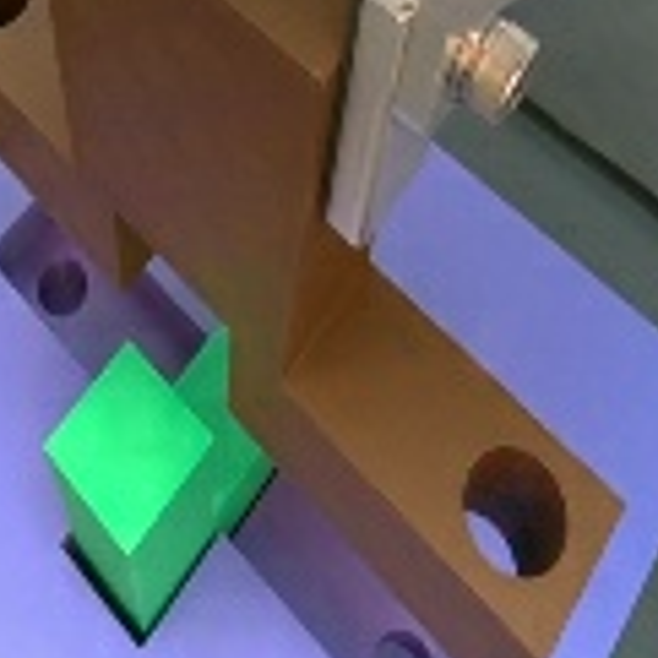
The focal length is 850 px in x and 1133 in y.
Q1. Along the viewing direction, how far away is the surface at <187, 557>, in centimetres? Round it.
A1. 24 centimetres or so.

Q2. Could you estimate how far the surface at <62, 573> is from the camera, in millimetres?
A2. Estimated at 245 millimetres.

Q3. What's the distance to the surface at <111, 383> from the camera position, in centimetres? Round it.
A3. Around 21 centimetres.

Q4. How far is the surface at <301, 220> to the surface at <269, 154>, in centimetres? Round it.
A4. I get 1 centimetre.

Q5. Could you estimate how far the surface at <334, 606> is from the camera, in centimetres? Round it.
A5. Roughly 27 centimetres from the viewpoint.

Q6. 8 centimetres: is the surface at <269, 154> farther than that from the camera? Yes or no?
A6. yes

